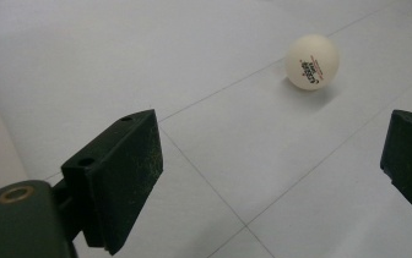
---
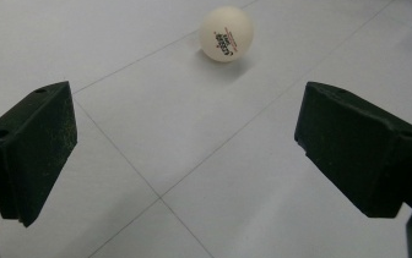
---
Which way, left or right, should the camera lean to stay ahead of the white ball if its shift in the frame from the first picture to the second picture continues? left
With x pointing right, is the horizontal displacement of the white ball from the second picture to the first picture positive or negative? positive
